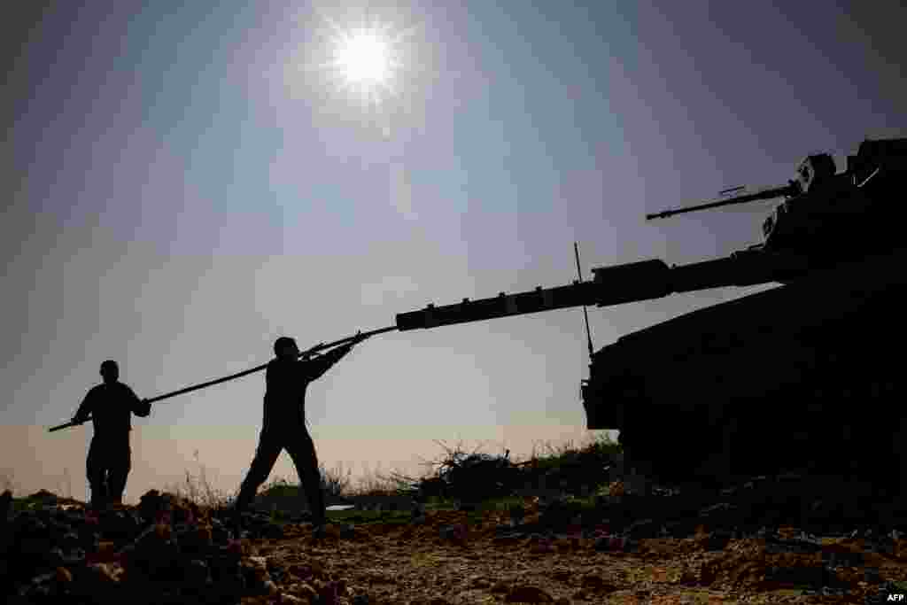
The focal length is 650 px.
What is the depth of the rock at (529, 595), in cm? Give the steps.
Endpoints: (505, 597), (553, 598)
Physical span ≈ 30.6 cm
Span in the image = sqrt((553 - 505)^2 + (598 - 597)^2) = 48 px
Distance = focal length * physical span / span in the image = 650 * 30.6 / 48 = 414.4 cm
